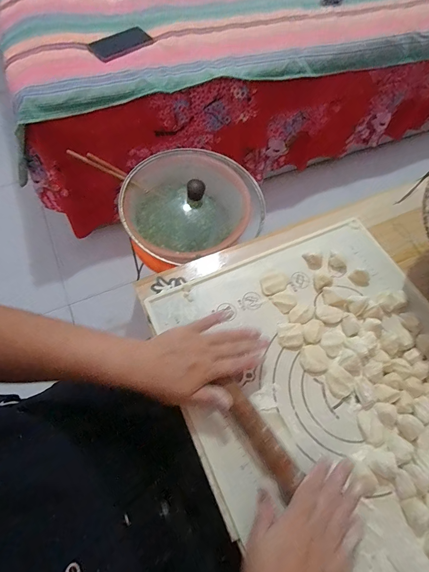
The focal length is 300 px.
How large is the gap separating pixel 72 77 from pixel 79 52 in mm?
89

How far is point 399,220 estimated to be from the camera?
21.92 inches

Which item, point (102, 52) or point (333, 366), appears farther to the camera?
point (102, 52)

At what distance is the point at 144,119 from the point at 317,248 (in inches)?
24.43

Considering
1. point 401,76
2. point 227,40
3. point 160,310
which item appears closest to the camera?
point 160,310

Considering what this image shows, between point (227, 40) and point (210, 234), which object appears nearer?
point (210, 234)

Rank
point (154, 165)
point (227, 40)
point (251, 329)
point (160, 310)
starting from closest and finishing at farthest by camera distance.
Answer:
point (251, 329) < point (160, 310) < point (154, 165) < point (227, 40)

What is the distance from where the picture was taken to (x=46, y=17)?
0.781 metres

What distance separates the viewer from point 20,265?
1.135m

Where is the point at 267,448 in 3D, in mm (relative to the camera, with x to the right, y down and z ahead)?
(61, 187, 350)

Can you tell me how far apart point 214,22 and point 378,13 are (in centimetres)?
56.3

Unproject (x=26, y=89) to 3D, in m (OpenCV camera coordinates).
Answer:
(-0.449, -0.468, 0.727)

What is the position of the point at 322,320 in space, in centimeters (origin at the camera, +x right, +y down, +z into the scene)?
(16.0, 5.0, 44.9)

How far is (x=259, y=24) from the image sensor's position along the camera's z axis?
0.895 meters

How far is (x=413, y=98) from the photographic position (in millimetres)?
1179

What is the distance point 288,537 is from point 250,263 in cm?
34.6

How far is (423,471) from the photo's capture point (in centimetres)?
35.6

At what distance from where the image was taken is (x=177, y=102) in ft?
2.716

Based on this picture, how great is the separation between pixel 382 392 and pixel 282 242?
0.265 m

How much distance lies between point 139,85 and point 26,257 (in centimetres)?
74.2

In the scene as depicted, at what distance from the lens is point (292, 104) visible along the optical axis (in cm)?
99.1

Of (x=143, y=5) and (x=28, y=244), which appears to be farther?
(x=28, y=244)

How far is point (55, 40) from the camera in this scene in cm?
76.6
